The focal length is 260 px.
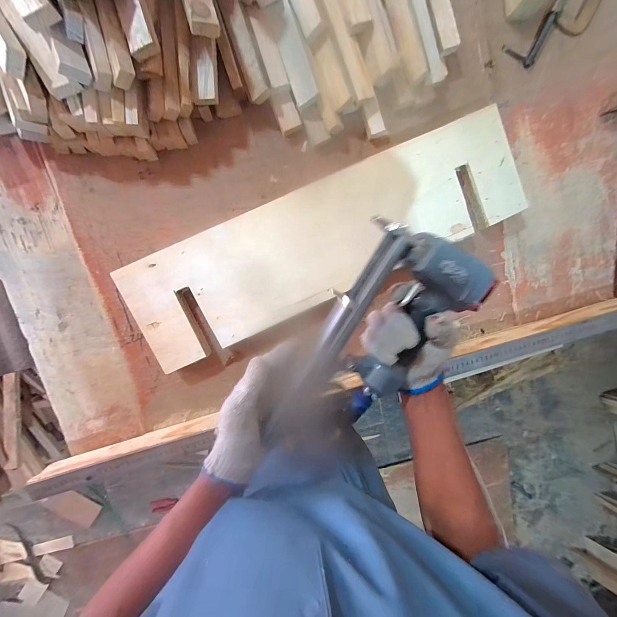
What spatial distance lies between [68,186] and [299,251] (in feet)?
1.349

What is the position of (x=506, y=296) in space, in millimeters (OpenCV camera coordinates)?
(421, -25, 553)

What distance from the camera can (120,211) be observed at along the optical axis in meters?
0.459

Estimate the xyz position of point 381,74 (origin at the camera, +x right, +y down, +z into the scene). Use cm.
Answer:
(12.6, -40.4, 44.8)

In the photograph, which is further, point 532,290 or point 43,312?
point 532,290

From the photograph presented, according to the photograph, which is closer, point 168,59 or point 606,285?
point 168,59

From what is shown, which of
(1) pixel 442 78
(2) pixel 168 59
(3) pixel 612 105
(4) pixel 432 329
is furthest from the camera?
(3) pixel 612 105

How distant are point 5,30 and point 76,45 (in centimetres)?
7.0

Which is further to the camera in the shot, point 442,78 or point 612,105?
point 612,105

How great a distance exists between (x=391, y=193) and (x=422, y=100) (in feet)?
0.578

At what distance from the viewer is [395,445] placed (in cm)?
37.3

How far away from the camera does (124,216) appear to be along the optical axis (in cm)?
46.0

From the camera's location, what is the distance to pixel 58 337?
0.487m

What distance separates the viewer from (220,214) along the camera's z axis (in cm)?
47.9

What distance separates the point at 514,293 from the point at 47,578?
2.503 meters

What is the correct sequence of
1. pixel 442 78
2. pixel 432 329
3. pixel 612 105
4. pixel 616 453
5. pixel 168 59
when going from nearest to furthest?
pixel 432 329 → pixel 168 59 → pixel 442 78 → pixel 612 105 → pixel 616 453

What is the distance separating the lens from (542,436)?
1.543 meters

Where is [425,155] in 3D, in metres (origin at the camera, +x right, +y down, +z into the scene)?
(0.211, -0.276, 0.468)

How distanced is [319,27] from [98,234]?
1.656ft

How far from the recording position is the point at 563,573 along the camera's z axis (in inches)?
9.79

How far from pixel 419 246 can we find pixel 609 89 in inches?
26.30

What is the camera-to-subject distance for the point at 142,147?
425 millimetres

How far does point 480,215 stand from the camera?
504 millimetres
